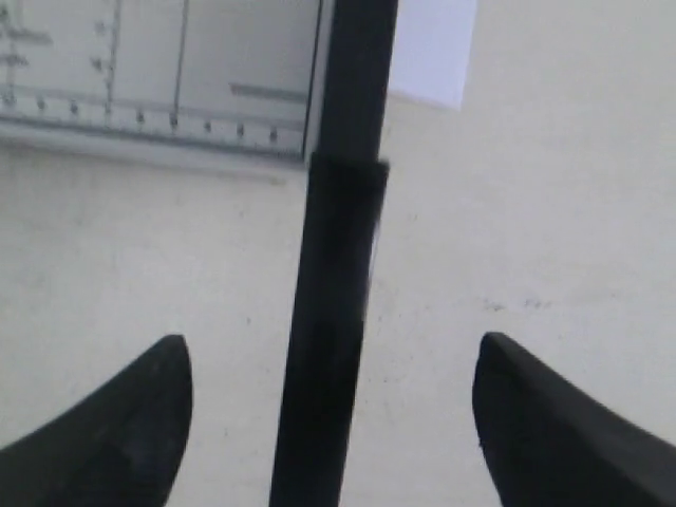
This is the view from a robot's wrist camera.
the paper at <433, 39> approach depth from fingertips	10.1 cm
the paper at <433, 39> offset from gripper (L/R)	3.7 cm right
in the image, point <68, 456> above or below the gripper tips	below
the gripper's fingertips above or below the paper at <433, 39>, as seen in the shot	below
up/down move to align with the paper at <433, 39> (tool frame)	7.1 cm up
